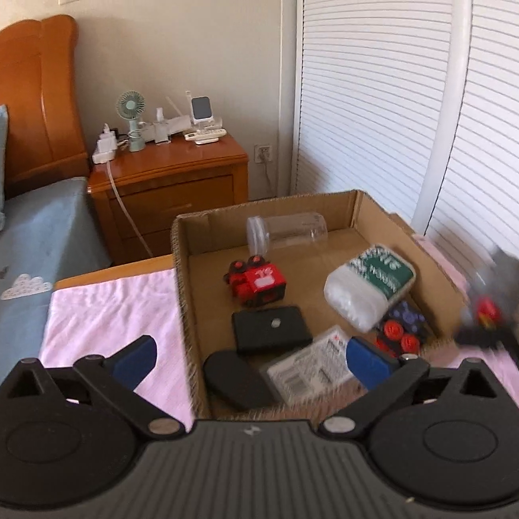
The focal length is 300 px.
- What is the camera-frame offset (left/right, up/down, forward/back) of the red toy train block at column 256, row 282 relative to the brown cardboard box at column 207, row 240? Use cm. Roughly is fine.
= right by 6 / down by 5 / back by 7
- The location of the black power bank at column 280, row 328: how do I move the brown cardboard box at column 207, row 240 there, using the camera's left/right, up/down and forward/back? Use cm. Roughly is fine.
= right by 8 / down by 9 / back by 10
